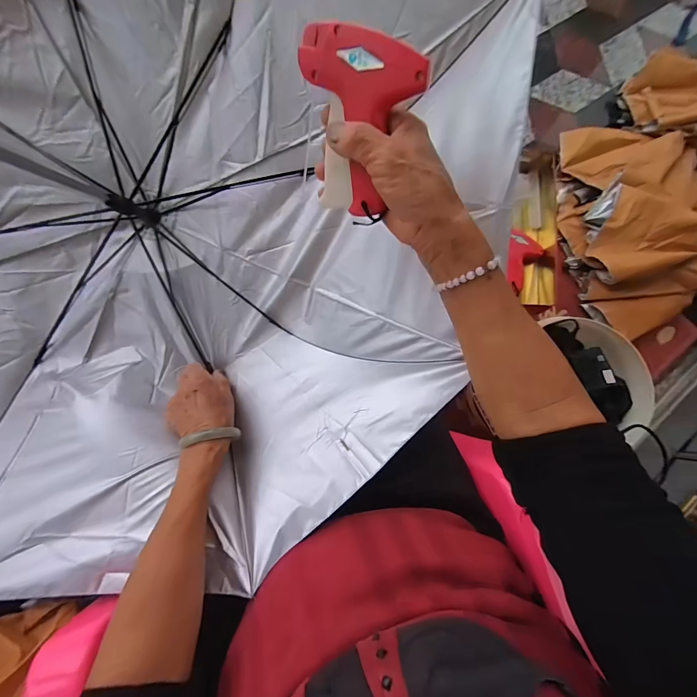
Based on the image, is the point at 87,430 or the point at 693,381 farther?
the point at 693,381

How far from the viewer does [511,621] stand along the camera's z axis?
0.25 metres

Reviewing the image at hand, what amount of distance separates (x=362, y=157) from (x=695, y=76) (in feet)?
4.18

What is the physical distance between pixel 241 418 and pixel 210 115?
1.271ft

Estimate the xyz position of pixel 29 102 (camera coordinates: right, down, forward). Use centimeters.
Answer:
(-38.0, -29.3, 39.0)

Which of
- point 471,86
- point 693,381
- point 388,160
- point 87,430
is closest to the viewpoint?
point 388,160

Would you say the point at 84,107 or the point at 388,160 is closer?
the point at 388,160

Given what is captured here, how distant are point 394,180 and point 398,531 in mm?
309

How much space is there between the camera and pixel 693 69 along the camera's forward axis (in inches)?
35.07

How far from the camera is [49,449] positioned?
15.17 inches

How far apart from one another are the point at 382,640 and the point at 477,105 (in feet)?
1.48

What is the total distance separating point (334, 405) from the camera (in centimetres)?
40.4

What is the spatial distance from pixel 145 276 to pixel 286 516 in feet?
1.18

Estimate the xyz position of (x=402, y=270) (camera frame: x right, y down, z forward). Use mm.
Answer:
(62, -90, 380)

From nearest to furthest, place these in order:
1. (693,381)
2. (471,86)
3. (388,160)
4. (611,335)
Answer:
(388,160)
(471,86)
(611,335)
(693,381)

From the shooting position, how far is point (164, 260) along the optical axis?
44.4 cm

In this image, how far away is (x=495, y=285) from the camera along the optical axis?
0.26 meters

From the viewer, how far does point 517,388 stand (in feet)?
0.87

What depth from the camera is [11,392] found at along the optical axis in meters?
0.42

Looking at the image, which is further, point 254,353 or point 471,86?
point 254,353

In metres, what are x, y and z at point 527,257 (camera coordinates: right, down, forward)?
(0.316, -0.160, 0.578)

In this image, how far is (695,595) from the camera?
0.697 ft

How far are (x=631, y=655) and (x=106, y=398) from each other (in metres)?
0.56
